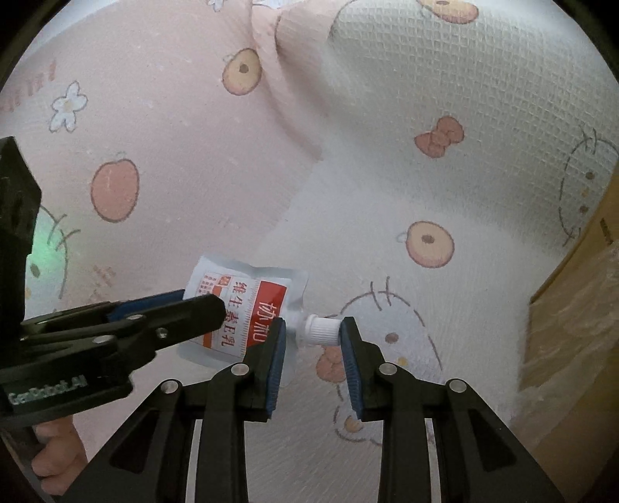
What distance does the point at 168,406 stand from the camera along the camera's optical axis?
2.16 inches

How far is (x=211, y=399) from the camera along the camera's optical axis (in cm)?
6.0

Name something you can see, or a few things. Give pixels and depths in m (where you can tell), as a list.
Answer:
- pouch [240,309]: 0.135 m
- box [572,309]
- ribbed white screw cap [320,329]

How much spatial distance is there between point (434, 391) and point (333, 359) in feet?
0.470

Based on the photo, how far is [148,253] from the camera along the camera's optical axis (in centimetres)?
22.2

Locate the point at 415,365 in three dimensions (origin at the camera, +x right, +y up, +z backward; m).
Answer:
(0.092, -0.087, -0.178)

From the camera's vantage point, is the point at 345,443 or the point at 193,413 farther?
the point at 345,443

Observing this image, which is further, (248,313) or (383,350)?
(383,350)

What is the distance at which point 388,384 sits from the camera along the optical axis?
70mm

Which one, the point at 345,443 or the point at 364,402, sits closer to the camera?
the point at 364,402

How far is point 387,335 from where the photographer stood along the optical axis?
0.203 metres

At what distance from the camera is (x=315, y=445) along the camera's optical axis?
157 millimetres

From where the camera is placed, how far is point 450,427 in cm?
5.0

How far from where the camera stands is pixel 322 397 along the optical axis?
18.3cm

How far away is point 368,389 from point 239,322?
8.7 cm

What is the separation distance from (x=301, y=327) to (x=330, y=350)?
0.097 meters

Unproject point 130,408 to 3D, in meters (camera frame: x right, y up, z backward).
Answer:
(-0.218, -0.174, -0.186)

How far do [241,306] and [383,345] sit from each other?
5.22 inches
